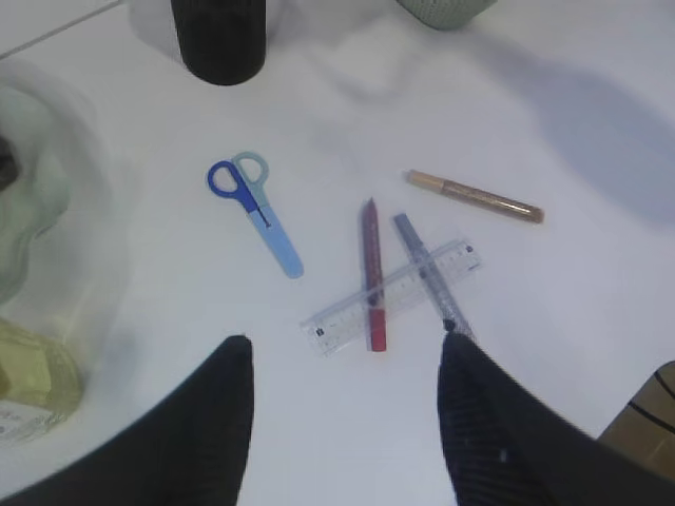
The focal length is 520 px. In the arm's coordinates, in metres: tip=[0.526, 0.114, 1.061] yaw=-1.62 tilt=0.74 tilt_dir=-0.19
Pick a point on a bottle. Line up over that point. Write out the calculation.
Bottle: at (40, 387)
Going straight down, the gripper lands at: (289, 413)
Offset right in the image ≈ -0.151 m
Offset up in the image ≈ 0.011 m
Image right, in the arm's axes = (cos(yaw), sin(yaw)) = (cos(-1.62), sin(-1.62)) = (-0.049, -0.999)
Image up, in the arm's axes = (-sin(yaw), cos(yaw)) = (0.999, -0.049)
Move = offset right × image right + offset up × image up = -0.151 × (-0.049, -0.999) + 0.011 × (0.999, -0.049) = (0.018, 0.150) m
New position = tip + move = (0.526, 0.114) + (0.018, 0.150) = (0.544, 0.264) m
Length of the move = √(0.018² + 0.150²) = 0.151 m
Lined up already (within 0.02 m)? 0.151 ≥ 0.02, so no
